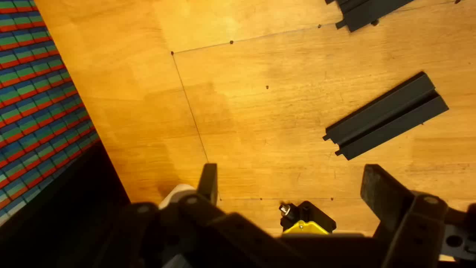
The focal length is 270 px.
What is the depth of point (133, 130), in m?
0.55
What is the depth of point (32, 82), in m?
0.66
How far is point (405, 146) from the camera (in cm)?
42.8
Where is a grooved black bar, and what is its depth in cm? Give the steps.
Location: (412, 103)
Edges: (372, 101), (394, 136)
Apparent span = sqrt((394 - 372)^2 + (136 - 101)^2) = 41 px
True span: about 6.5 cm
Depth = focal length * true span / apparent span = 270 * 6.5 / 41 = 42.8 cm
